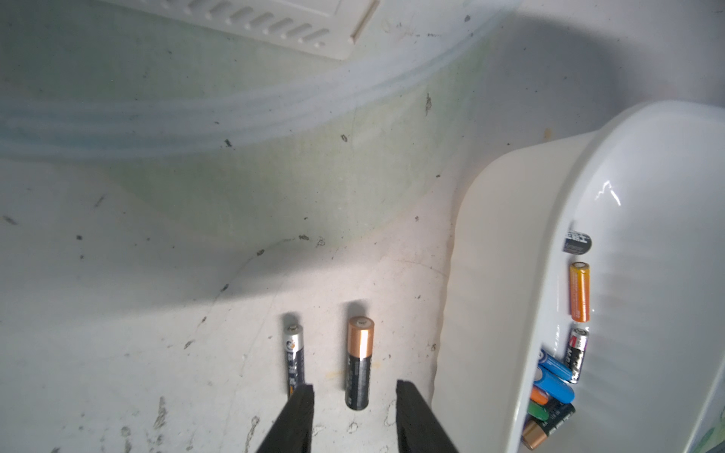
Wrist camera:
What is the fingertip distance to the black-and-copper battery near <361, 326> (centimeters)? Round it. Leave out the unit.
4
